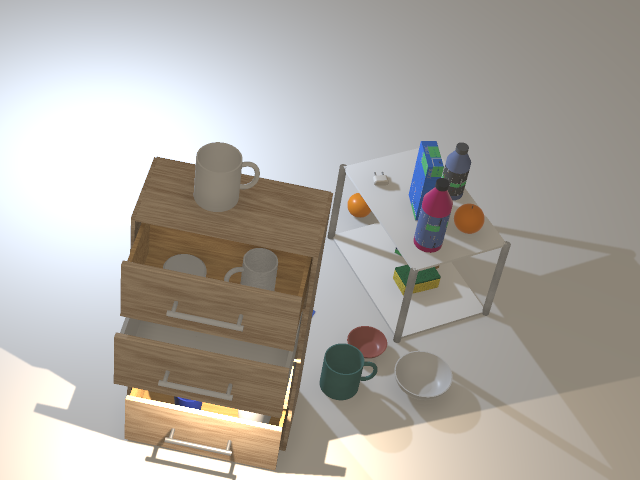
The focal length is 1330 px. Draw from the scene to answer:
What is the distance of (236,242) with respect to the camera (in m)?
2.60

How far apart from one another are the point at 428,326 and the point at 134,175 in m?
0.88

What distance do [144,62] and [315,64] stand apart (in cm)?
49.7

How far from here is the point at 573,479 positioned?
2982mm

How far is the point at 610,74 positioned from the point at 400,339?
131.6 cm

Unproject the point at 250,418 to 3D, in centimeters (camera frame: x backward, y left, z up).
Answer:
(-289.3, 15.1, -38.8)

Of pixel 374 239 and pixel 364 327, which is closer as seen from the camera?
pixel 364 327

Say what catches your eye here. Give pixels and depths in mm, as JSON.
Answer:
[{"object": "bowl", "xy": [423, 375], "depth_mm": 3134}]

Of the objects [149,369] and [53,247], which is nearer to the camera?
[149,369]

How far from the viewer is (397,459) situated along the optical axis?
2964 mm

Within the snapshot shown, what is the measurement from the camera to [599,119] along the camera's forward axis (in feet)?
12.73

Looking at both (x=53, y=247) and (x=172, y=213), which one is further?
(x=53, y=247)

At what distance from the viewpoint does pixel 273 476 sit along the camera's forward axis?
9.498 feet

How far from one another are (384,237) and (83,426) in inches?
37.31

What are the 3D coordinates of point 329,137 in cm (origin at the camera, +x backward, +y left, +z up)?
(-368.7, -2.6, 28.4)

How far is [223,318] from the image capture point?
8.168ft

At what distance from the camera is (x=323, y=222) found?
2553 millimetres

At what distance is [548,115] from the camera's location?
3.87 meters
